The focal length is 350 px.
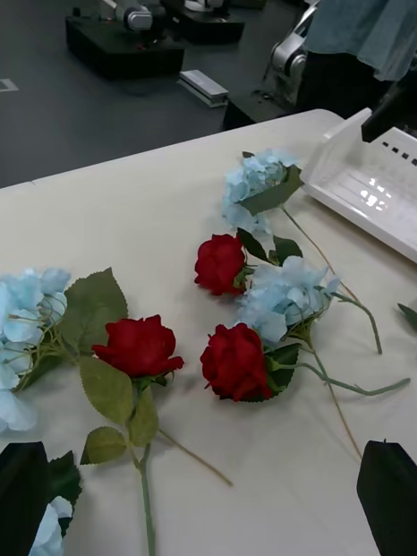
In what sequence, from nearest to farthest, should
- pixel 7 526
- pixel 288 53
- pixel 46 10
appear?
pixel 7 526 < pixel 288 53 < pixel 46 10

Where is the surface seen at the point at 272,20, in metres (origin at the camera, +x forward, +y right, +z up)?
(4.595, 0.844, 3.410)

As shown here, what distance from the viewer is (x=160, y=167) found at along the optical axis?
0.66 metres

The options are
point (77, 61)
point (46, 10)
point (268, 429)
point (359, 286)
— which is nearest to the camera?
point (268, 429)

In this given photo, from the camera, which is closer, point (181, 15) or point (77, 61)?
point (77, 61)

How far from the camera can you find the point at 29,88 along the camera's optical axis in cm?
216.7

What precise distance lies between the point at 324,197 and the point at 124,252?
396 mm

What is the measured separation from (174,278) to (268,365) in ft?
0.62

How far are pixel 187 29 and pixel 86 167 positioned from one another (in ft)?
11.34

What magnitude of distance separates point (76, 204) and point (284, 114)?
216.7 cm

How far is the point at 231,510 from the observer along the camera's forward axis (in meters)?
0.33

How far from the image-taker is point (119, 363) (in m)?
0.35

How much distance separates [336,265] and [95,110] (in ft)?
6.90

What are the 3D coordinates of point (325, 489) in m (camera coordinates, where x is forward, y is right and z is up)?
(0.367, 0.123, -0.223)

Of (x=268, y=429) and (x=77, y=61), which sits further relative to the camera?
(x=77, y=61)

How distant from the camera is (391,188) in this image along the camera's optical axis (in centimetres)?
80.8

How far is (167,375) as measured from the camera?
40.5 centimetres

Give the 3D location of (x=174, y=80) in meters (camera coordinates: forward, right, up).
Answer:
(2.735, -0.263, 1.554)

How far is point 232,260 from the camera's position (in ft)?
1.49

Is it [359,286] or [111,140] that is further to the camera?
[111,140]

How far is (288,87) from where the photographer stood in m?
2.07

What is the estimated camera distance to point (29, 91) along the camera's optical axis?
2.14 meters

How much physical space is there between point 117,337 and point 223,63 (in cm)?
348.1
